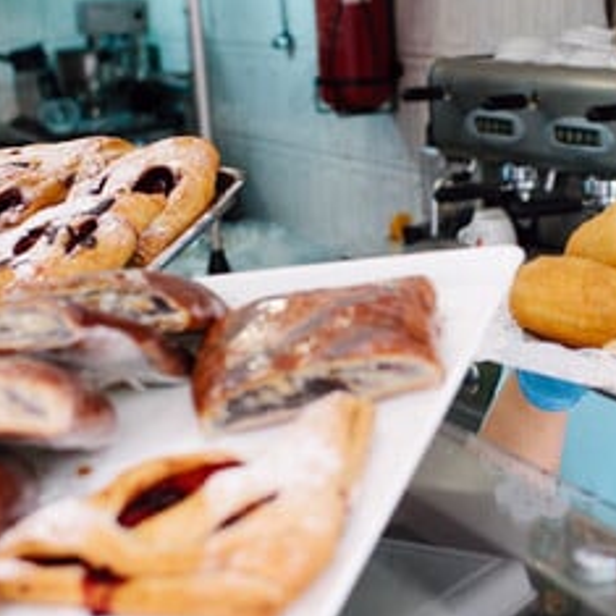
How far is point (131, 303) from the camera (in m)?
0.648
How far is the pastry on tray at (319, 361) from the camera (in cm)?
60.3
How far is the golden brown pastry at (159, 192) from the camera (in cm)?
92.4
